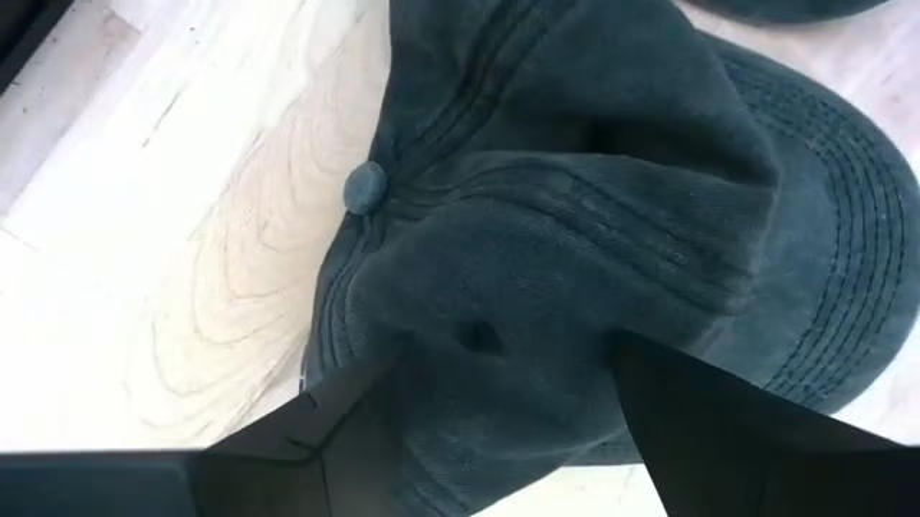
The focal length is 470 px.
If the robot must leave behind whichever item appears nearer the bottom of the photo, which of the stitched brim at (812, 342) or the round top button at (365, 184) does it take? the round top button
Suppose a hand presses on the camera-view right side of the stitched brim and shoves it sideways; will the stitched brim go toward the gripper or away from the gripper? toward the gripper
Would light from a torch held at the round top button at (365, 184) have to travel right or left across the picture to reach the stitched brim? right
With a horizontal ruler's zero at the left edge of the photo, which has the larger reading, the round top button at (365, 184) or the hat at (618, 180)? the hat
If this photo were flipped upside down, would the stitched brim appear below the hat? no
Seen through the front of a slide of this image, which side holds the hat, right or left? right
